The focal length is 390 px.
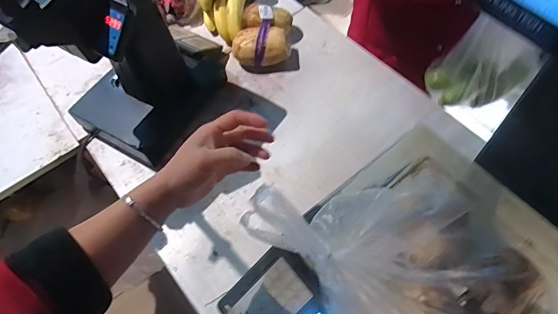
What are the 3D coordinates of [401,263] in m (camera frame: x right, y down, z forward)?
(0.136, 0.118, 0.434)

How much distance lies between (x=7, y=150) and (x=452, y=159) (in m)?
0.862

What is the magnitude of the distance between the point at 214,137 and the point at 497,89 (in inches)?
30.23

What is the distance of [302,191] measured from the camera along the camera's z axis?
29.85 inches

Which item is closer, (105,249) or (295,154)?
(105,249)

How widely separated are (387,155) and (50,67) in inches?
31.61

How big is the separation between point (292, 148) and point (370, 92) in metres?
0.206

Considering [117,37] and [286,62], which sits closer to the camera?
[117,37]

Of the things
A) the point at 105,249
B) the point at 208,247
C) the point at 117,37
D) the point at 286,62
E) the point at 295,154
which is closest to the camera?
the point at 105,249

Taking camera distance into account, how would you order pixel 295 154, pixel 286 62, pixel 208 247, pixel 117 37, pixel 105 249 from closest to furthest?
pixel 105 249 < pixel 117 37 < pixel 208 247 < pixel 295 154 < pixel 286 62

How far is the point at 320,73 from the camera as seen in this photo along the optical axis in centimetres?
87.7

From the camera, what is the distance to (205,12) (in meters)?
0.917

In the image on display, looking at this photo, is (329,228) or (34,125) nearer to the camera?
(329,228)

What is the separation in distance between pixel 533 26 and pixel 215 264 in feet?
1.873

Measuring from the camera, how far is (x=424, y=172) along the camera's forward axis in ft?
1.896

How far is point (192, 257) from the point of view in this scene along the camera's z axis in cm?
69.3

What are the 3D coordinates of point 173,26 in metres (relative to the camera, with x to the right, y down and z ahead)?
(-0.250, -0.310, 0.934)

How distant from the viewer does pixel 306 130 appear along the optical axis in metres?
0.812

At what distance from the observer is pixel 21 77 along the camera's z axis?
0.911 meters

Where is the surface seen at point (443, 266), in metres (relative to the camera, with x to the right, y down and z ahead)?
(0.185, 0.123, 0.440)

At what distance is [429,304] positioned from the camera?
17.94 inches

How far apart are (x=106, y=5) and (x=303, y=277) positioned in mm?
477

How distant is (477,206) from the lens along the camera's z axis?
54.9cm
